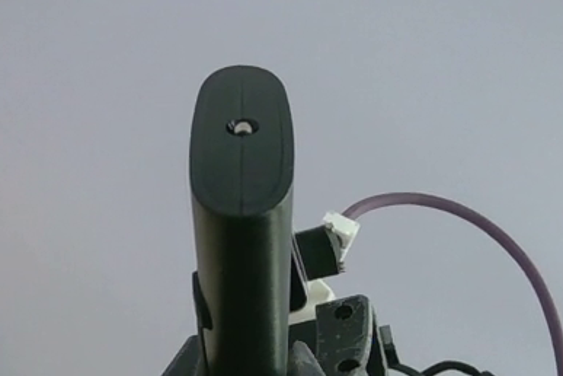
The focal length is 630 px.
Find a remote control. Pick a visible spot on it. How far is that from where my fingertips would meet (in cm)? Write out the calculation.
Where the fingertips would meet: at (246, 356), depth ≈ 14.9 cm
Remote control: at (242, 260), depth ≈ 8.4 cm
Forward = object depth − fingertip depth = 8.4 − 14.9 = -6.5 cm
Right of the fingertips ≈ -0.1 cm
Down from the fingertips ≈ -2.1 cm
Distance = √(forward² + right² + down²) = √((-6.5)² + (-0.1)² + (-2.1)²) = 6.8 cm
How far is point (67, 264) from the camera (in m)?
0.80
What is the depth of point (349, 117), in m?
0.78
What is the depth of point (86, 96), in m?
0.78
